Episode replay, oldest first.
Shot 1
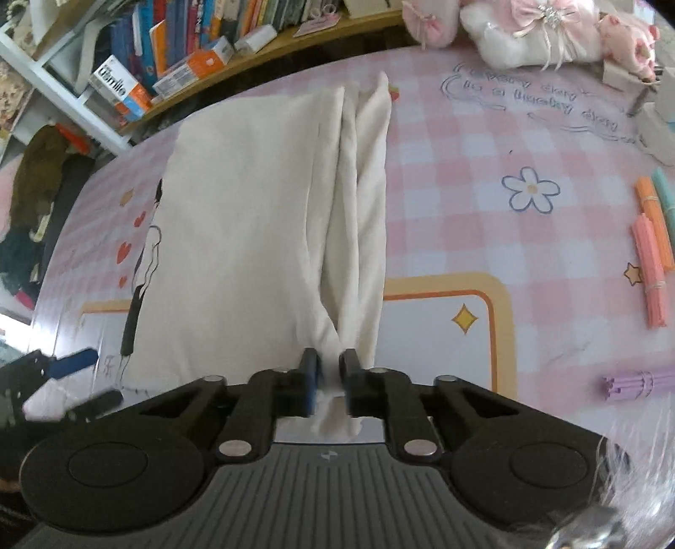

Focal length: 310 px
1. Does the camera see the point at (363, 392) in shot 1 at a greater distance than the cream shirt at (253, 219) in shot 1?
no
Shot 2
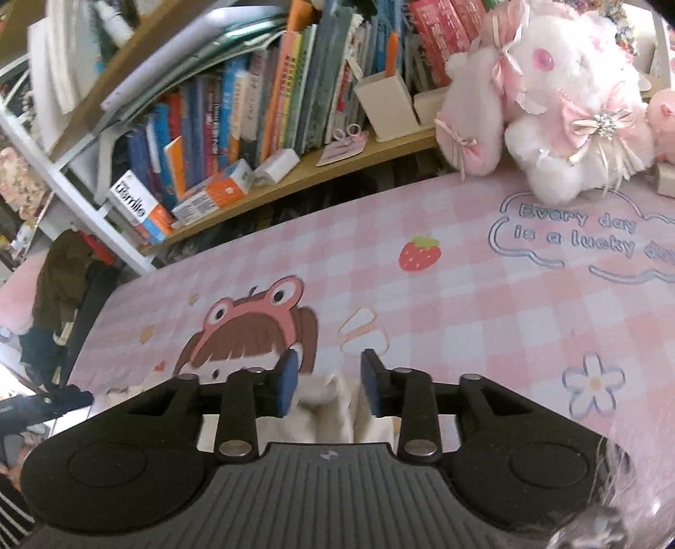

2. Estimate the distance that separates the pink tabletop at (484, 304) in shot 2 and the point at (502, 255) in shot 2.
4.8 cm
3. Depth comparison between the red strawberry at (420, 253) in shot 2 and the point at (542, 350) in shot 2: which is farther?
the red strawberry at (420, 253) in shot 2
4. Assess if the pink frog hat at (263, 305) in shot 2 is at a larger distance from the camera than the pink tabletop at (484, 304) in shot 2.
yes
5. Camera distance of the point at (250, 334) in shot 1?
18.7 cm
